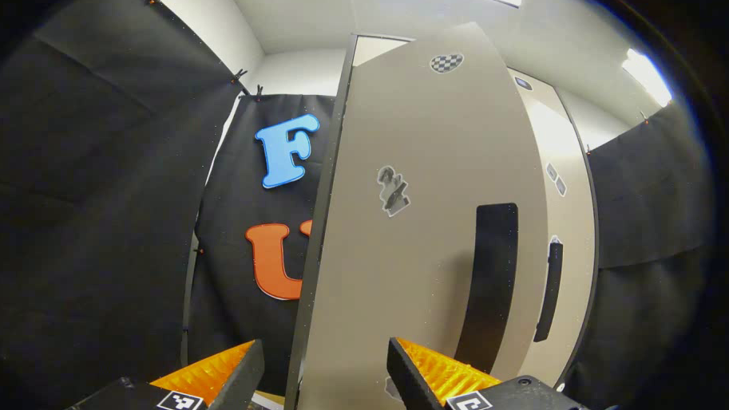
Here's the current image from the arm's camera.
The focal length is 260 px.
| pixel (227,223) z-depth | 80 centimeters |
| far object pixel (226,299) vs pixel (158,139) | pixel (226,299) |
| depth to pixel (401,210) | 25 centimeters |
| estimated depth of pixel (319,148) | 96 centimeters |
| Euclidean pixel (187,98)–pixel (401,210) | 85 centimeters |
